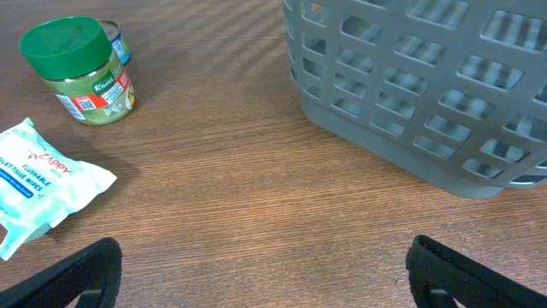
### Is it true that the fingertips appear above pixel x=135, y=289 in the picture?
yep

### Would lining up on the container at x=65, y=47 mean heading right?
nope

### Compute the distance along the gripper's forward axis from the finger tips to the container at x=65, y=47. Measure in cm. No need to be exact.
18 centimeters

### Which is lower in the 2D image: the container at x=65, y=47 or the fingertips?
the fingertips

